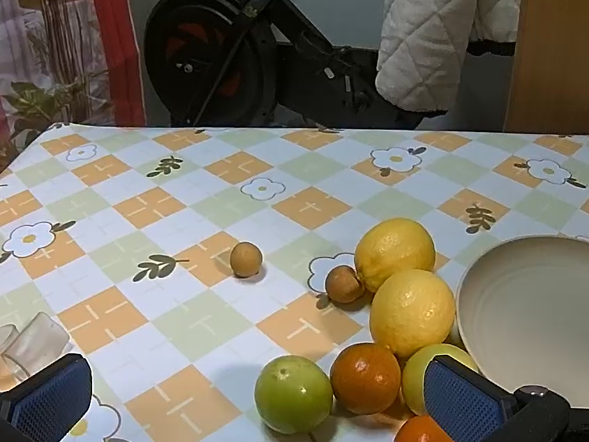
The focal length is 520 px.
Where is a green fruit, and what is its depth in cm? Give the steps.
Pixel: (293, 393)
Endpoints: (254, 394), (332, 394)
Apparent span = 332 - 254 = 78 px
True span: about 4.5 cm
Distance from the camera = focal length * true span / apparent span = 520 * 4.5 / 78 = 30.0 cm
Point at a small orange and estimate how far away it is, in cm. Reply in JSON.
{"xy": [366, 371], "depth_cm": 29.3}
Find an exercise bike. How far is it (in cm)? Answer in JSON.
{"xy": [219, 65], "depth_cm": 136.6}
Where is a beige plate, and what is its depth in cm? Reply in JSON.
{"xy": [560, 314], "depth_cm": 34.9}
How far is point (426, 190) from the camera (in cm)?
50.6
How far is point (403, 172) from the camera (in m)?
0.535
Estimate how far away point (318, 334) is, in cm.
36.7
